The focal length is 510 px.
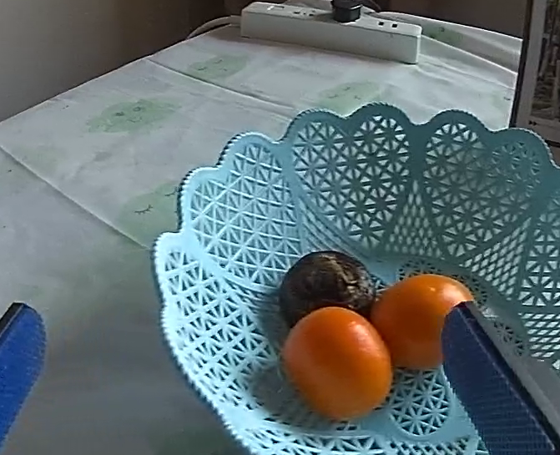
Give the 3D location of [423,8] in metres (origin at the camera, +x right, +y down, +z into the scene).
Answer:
(0.241, -0.350, 0.761)

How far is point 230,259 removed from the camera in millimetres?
214

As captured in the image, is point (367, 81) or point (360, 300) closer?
point (360, 300)

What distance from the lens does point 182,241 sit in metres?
0.189

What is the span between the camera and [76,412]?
0.178m

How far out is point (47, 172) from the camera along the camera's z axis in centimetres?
30.0

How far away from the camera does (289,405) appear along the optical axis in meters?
0.175

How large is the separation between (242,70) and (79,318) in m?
0.289

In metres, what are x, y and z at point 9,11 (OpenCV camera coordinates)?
(-0.360, -0.283, 0.571)

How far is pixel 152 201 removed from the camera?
0.283 meters

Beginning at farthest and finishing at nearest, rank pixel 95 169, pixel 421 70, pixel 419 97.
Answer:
pixel 421 70
pixel 419 97
pixel 95 169

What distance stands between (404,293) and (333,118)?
0.108 meters

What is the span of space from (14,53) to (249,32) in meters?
0.352

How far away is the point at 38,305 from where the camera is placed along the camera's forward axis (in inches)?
8.51

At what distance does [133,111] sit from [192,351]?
25.9 cm

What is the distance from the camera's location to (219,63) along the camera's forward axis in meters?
0.448

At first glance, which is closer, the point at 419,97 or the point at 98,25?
the point at 419,97

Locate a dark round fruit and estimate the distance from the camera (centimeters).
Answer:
[325, 282], 20.4 centimeters

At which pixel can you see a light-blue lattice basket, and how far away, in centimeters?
[535,206], 24.2 centimeters
